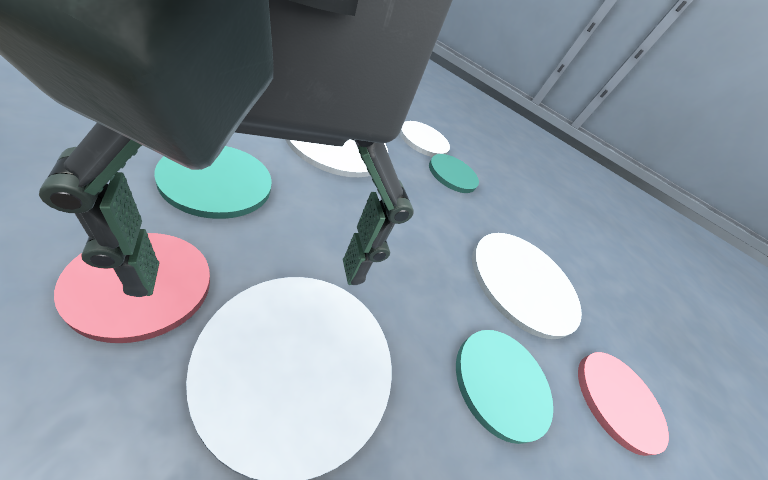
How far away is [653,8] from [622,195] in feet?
1.84

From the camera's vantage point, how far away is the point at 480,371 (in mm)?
344

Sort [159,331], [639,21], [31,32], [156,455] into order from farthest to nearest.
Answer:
[639,21], [159,331], [156,455], [31,32]

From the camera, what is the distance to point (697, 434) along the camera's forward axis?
0.42 m

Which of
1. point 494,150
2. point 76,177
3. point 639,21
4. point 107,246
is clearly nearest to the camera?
point 76,177

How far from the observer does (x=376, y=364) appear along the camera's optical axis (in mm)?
306

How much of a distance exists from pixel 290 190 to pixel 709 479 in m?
0.65

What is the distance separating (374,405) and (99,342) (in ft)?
0.77

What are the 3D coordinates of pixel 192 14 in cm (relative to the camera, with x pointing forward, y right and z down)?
(3.0, -1.9, -2.2)

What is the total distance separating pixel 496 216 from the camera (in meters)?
0.59

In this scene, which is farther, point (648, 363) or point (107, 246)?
point (648, 363)

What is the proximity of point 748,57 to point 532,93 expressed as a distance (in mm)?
563

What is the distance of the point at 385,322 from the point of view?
354 millimetres

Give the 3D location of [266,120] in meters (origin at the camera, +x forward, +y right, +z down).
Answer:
(0.101, -0.039, -0.039)

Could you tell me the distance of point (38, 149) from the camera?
33.7 cm

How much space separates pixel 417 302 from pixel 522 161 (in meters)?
0.62

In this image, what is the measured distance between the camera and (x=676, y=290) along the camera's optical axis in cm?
66.6

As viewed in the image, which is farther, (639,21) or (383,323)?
(639,21)

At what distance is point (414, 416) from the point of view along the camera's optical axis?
298 millimetres

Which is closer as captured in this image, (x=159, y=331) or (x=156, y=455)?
(x=156, y=455)

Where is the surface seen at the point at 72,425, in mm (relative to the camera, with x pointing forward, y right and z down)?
(212, -216, 128)

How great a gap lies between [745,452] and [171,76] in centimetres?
72.9

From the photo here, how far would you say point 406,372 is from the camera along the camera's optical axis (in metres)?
0.32
